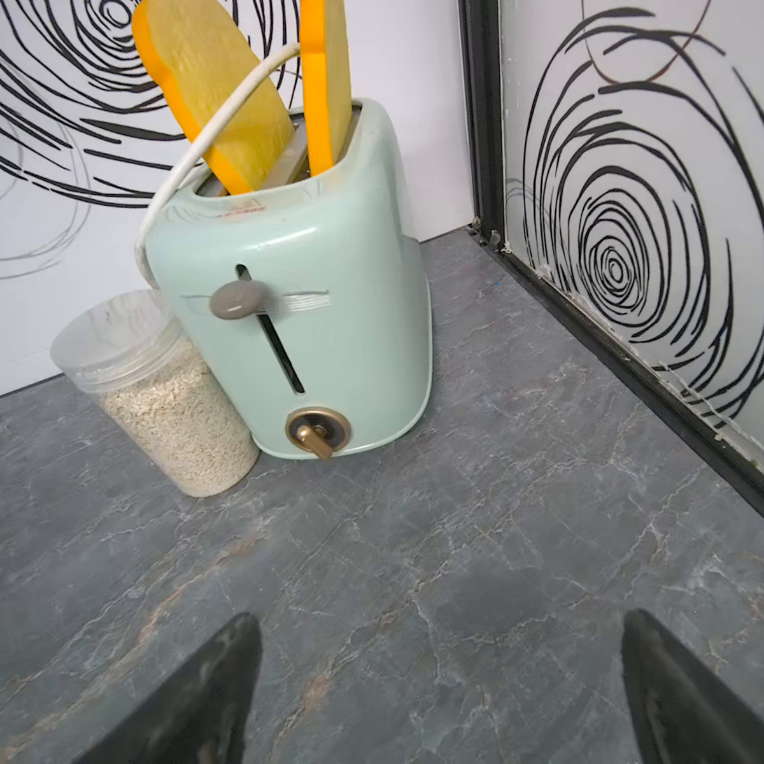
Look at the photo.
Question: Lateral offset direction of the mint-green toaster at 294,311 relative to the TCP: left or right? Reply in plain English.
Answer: To line up with the mint-green toaster at 294,311, the gripper must shift left.

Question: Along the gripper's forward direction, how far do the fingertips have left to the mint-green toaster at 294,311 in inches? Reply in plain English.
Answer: In the gripper's forward direction, the gap from the tips to the mint-green toaster at 294,311 measures 6 inches.

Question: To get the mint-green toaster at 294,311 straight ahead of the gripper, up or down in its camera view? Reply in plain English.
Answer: To be aimed dead at the mint-green toaster at 294,311, I should move in my camera view up.

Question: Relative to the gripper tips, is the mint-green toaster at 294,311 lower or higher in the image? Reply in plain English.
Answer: The mint-green toaster at 294,311 is higher in the image.

